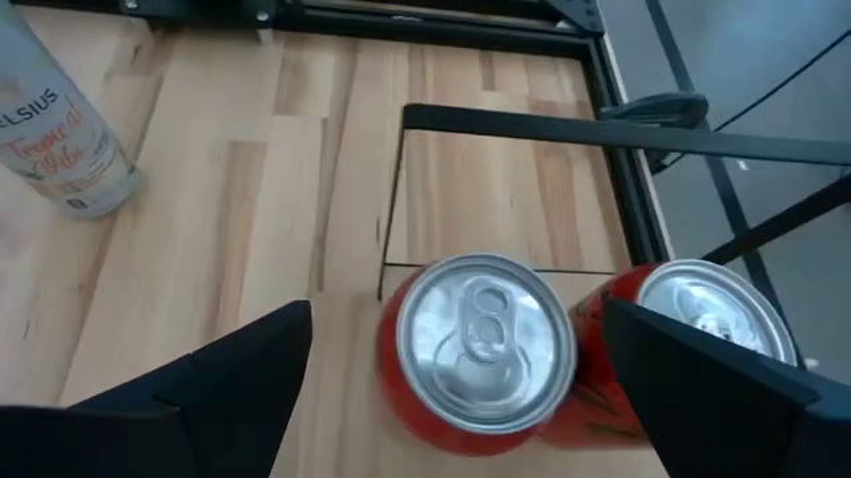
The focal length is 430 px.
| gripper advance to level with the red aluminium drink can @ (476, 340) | 0.013 metres. |
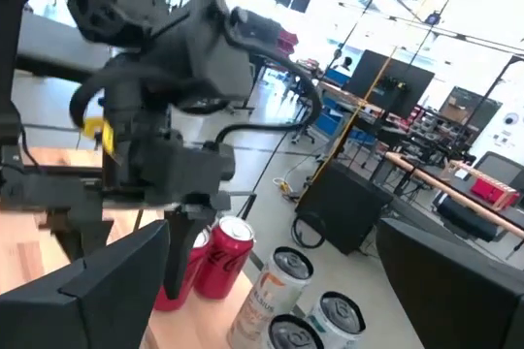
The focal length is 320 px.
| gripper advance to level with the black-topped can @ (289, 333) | 0.124 metres. |
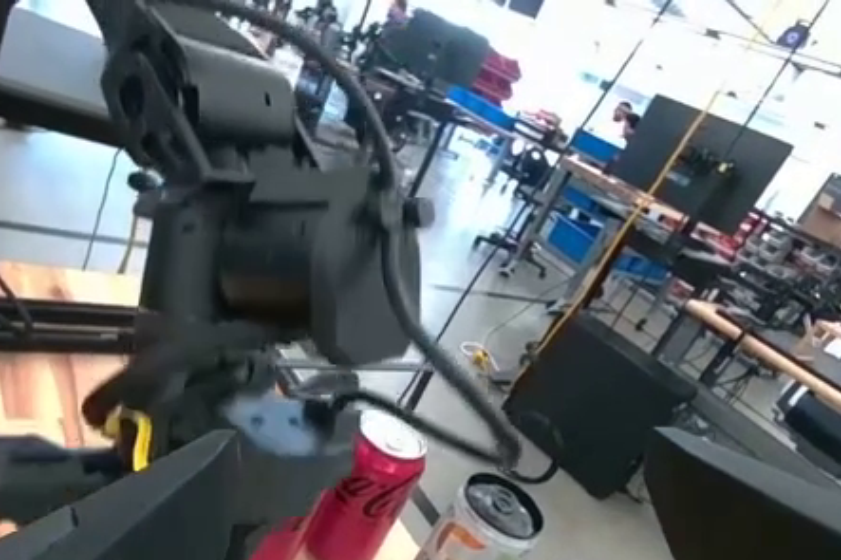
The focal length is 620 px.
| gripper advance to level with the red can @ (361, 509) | 0.283 metres. |
